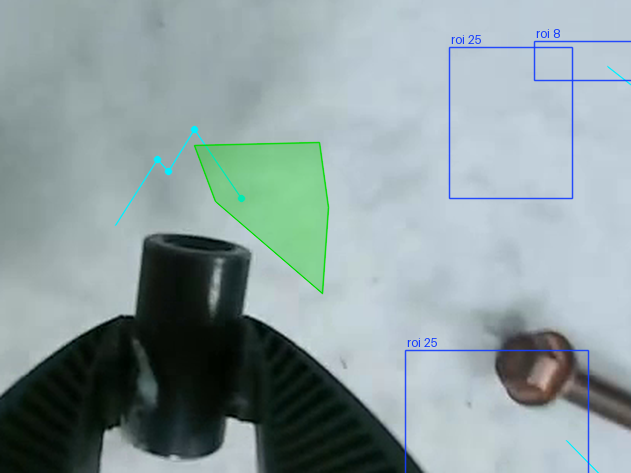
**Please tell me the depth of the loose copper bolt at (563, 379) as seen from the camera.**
About 16 cm

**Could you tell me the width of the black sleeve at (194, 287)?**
About 2 cm

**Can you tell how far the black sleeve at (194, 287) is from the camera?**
About 12 cm

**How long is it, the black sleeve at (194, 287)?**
About 4 cm

